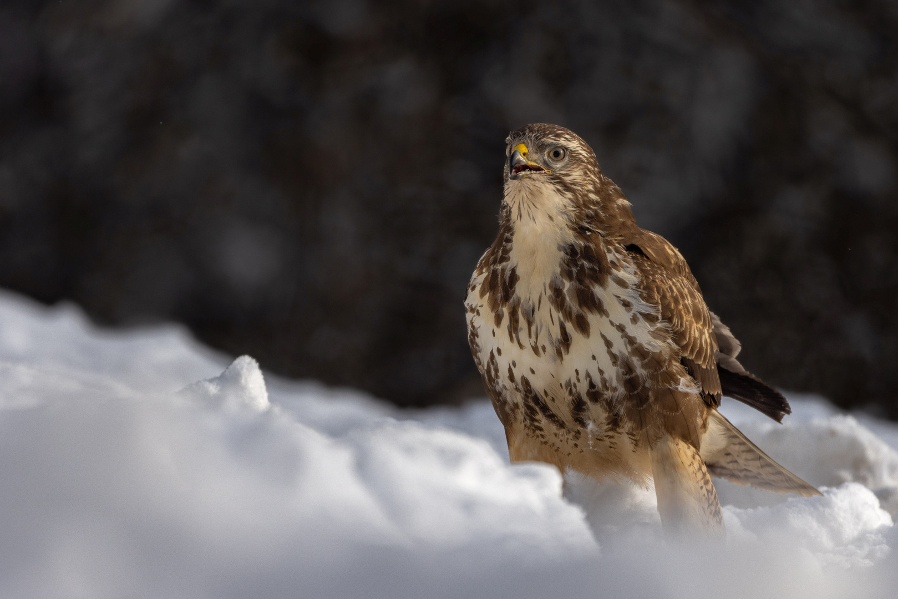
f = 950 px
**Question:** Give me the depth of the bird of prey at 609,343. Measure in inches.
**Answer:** About 32.6 in from the camera.

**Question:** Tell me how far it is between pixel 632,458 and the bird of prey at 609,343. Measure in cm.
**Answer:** approx 12.9 cm

